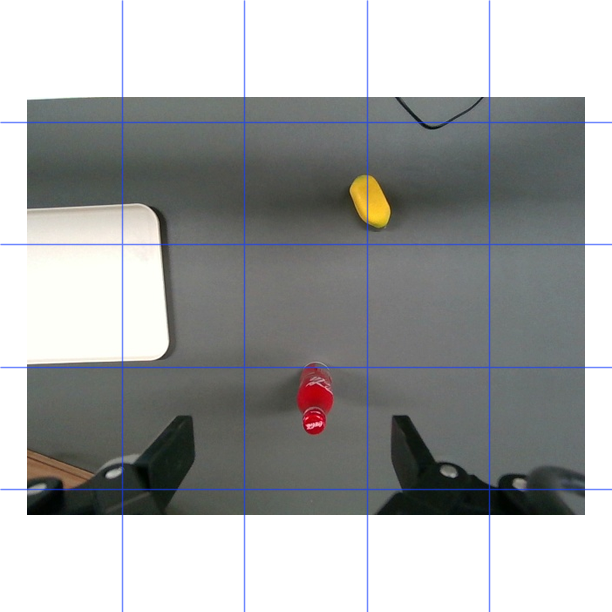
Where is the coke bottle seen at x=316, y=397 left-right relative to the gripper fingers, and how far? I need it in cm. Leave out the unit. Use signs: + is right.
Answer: 1.6
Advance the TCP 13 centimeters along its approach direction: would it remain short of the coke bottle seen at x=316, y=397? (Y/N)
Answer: Y
